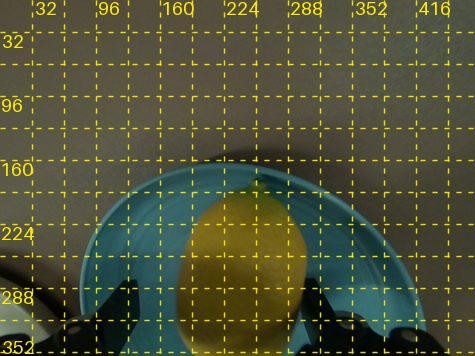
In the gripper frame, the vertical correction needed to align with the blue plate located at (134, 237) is 1.8 cm up.
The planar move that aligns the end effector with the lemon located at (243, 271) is 1.2 cm right and 2.6 cm up.
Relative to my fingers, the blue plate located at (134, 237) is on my left.
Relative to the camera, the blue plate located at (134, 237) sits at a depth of 18.9 cm.
